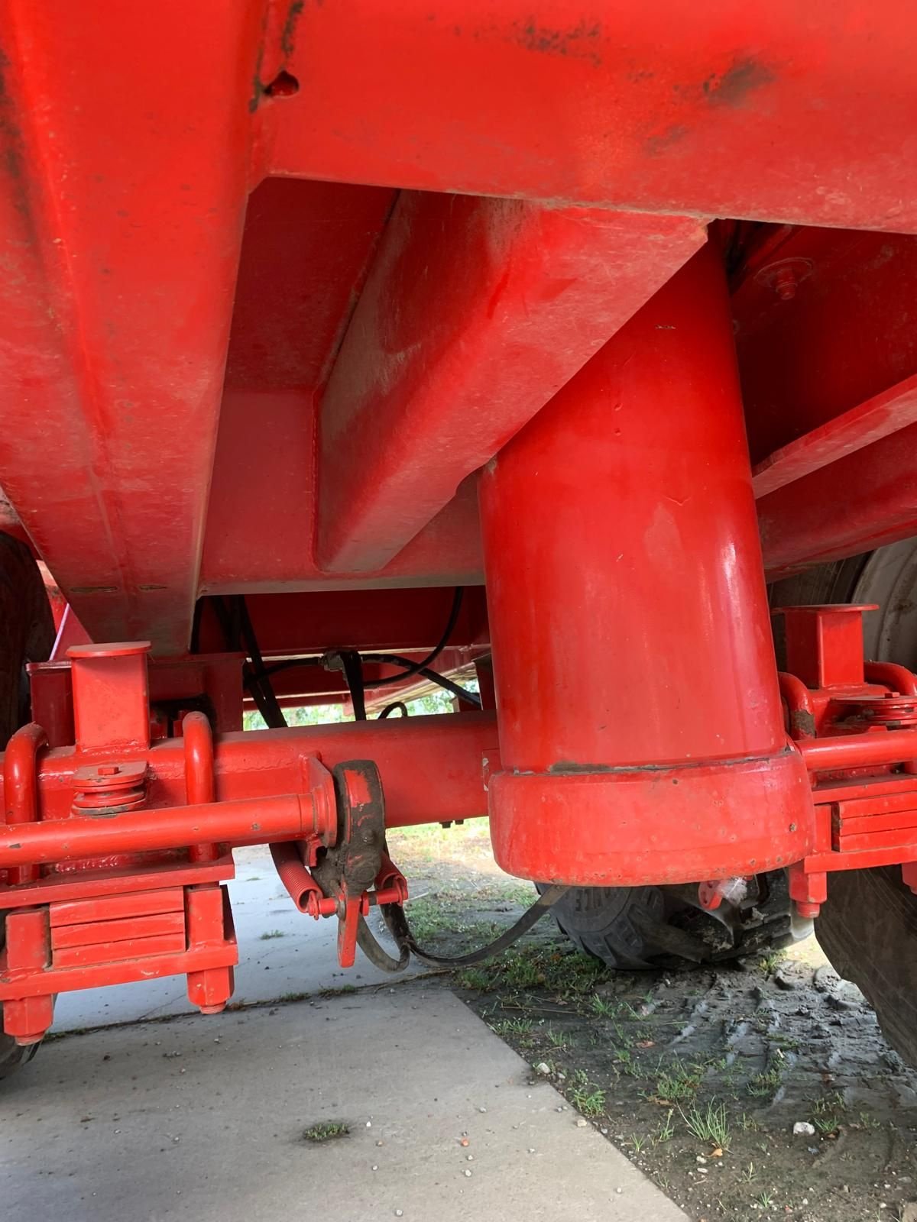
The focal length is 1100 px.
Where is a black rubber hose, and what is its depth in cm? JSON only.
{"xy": [480, 955], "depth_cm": 171.1}
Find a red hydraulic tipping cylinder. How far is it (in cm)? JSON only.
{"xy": [636, 621], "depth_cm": 113.7}
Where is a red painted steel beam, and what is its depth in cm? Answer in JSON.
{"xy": [468, 350], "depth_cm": 97.9}
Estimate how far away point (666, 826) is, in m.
1.106
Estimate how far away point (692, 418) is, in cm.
116.7
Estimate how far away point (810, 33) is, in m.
0.717
